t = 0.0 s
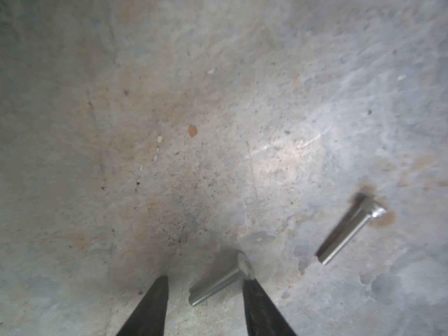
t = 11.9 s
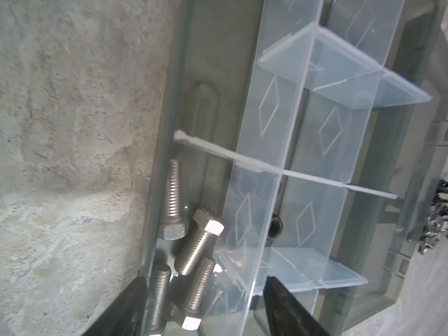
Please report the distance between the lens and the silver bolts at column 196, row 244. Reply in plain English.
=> Estimated at 13.9 centimetres.
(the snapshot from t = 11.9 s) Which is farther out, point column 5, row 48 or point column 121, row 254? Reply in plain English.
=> Point column 121, row 254 is farther.
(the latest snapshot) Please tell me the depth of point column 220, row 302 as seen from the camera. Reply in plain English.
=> Roughly 13.8 centimetres.
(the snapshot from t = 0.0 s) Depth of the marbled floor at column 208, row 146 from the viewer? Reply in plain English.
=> Roughly 7.0 centimetres.
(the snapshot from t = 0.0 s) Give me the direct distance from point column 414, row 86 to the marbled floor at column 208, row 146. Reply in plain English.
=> Estimated: 7.4 centimetres.
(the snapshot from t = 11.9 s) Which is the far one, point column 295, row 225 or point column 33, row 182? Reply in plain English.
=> Point column 295, row 225 lies farther out.
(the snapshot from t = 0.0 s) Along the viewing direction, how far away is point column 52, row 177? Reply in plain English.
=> About 6.6 centimetres from the camera.
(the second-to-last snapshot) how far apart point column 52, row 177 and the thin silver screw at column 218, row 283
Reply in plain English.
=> I'd say 8.4 centimetres.
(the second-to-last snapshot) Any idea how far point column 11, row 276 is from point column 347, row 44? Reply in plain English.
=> The distance is about 16.2 centimetres.
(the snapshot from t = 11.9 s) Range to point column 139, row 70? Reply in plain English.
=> 12.1 centimetres.
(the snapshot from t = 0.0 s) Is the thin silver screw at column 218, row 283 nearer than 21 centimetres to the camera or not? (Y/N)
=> Y
